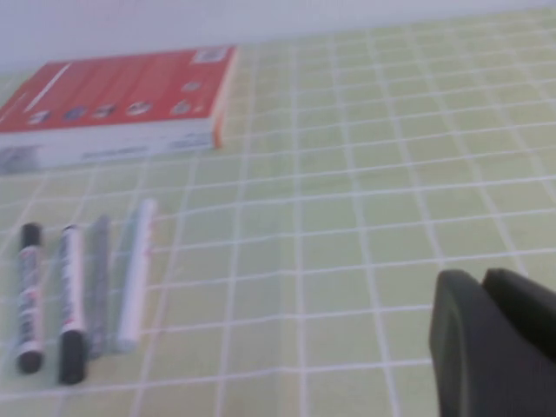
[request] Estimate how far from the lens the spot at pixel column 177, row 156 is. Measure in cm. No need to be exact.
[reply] roughly 51 cm
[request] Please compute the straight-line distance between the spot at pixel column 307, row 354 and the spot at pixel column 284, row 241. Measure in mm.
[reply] roughly 102 mm
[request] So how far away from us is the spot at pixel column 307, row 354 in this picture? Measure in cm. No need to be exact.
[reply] roughly 31 cm
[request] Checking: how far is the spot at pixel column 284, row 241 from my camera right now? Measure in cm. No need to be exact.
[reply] roughly 39 cm
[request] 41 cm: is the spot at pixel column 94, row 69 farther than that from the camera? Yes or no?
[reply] yes
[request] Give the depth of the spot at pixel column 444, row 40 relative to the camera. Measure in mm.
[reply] roughly 631 mm
